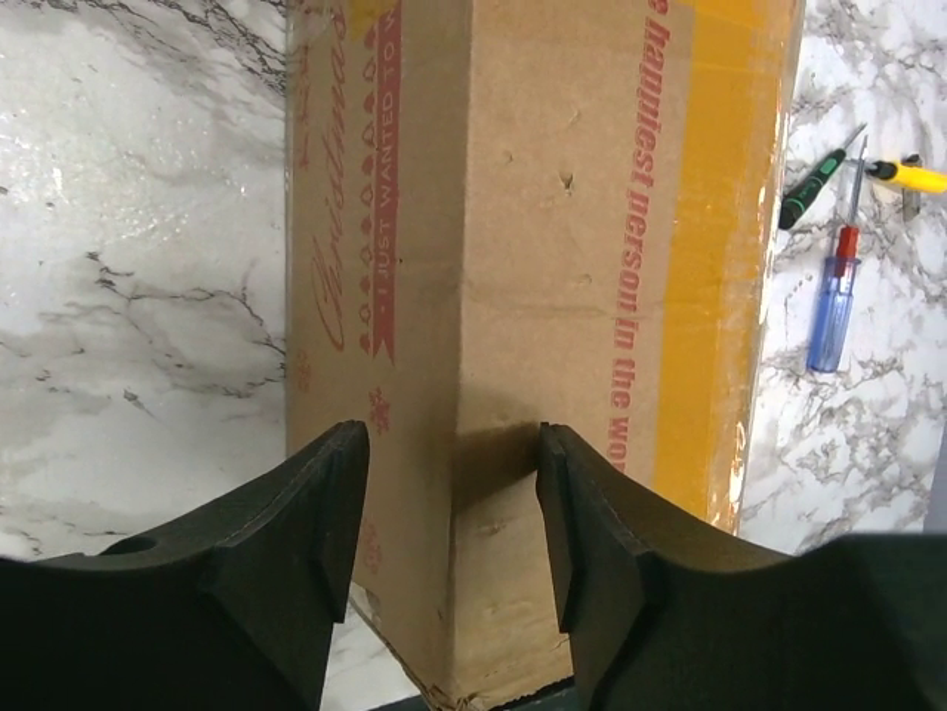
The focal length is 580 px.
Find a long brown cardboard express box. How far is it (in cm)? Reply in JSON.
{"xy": [564, 267], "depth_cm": 14.4}
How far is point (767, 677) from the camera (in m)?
0.042
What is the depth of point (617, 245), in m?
0.153
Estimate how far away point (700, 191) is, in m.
0.168
